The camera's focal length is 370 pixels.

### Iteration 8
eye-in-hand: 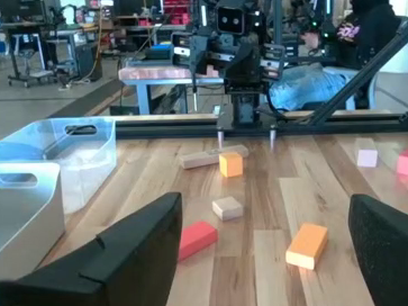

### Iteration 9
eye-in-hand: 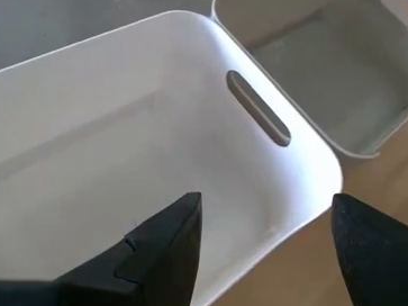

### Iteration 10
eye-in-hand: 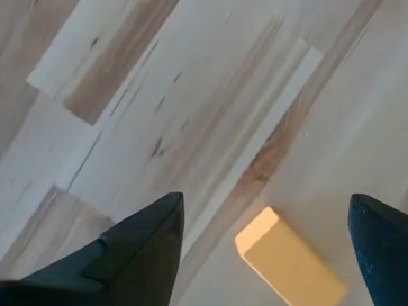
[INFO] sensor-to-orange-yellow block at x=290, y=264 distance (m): 0.192
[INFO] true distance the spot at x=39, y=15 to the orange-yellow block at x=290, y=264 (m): 0.192
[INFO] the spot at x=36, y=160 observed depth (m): 0.215
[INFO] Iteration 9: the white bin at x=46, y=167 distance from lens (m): 0.230
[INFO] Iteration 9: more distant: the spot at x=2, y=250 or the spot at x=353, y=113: spot at x=353, y=113
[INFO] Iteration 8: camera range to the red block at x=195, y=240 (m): 0.398
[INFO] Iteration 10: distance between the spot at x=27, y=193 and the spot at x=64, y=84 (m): 0.065
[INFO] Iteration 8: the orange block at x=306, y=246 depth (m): 0.370
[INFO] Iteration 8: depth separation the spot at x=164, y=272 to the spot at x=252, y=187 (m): 0.443
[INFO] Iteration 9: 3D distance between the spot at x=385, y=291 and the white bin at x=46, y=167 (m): 0.207
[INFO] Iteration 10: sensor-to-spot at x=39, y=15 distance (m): 0.206
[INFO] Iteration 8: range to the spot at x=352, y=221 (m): 0.102
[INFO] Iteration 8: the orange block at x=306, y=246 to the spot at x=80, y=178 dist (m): 0.305
